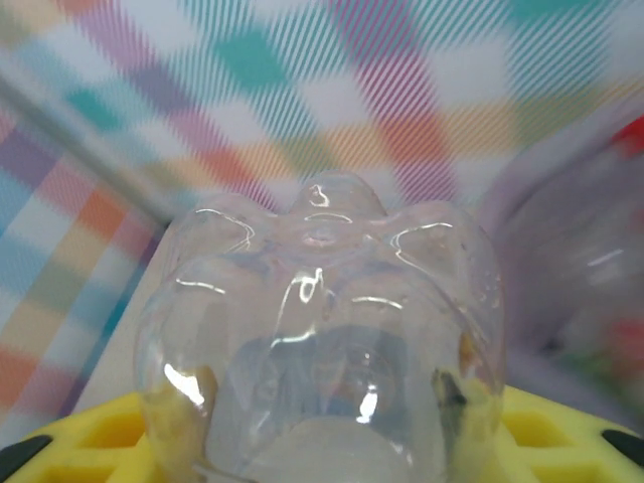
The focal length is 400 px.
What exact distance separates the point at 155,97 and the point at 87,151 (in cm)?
27.1

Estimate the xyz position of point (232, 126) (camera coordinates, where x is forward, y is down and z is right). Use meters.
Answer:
(0.634, -0.187, -0.136)

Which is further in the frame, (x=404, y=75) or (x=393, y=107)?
(x=393, y=107)

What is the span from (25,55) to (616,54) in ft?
2.619

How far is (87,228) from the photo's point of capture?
81.3cm

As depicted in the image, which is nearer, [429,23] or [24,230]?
[429,23]

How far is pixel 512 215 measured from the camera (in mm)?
250

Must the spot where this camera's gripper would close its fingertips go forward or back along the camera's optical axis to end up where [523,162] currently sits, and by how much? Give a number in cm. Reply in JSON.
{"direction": "forward", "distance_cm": 17.7}

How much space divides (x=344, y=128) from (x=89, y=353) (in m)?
0.691

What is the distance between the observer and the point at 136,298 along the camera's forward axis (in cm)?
82.8

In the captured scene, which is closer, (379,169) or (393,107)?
(393,107)

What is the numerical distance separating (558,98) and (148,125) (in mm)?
621

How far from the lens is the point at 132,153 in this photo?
2.534 ft

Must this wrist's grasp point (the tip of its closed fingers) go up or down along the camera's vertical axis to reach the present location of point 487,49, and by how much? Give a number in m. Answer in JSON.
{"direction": "up", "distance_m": 0.246}

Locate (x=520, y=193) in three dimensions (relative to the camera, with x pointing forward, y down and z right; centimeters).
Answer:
(25.5, -3.2, 13.2)

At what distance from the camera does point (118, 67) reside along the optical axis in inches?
23.11

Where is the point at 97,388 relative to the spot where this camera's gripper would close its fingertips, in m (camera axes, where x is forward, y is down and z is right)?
(0.638, 0.237, -0.412)

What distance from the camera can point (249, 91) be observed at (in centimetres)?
56.4

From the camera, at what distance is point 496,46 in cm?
42.3

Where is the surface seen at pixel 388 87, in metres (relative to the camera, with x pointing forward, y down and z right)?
(0.501, -0.198, 0.091)

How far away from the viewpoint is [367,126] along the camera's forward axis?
0.564 m

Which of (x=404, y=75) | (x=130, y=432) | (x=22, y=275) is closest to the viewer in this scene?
(x=130, y=432)

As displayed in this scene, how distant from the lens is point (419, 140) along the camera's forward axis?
562 mm

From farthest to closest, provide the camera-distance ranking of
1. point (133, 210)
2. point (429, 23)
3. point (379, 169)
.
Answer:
point (133, 210) > point (379, 169) > point (429, 23)

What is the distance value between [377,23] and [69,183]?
2.204 feet

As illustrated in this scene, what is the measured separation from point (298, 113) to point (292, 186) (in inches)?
7.06

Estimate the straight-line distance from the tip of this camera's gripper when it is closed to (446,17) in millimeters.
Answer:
439
